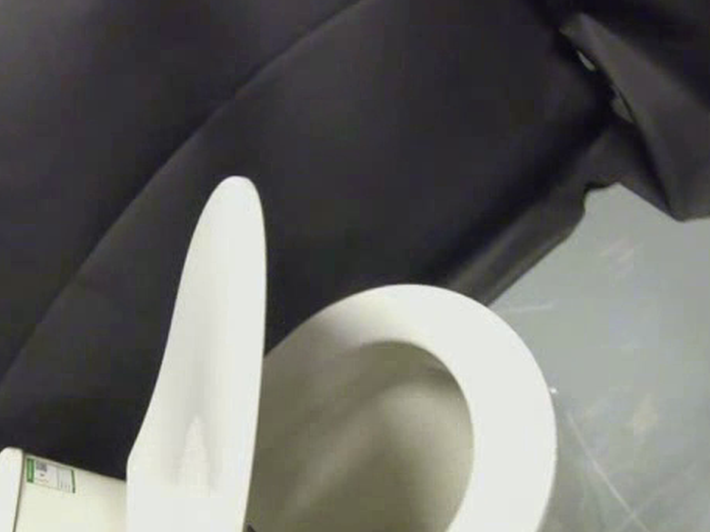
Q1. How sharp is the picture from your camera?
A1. The picture is somewhat soft and grainy, with fine details blurred.

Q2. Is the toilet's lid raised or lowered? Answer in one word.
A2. Raised

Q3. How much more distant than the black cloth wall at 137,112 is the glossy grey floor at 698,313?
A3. ~0.191 meters

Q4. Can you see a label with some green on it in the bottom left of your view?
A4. Yes, there is a small label with green on it on the white surface at the bottom left.

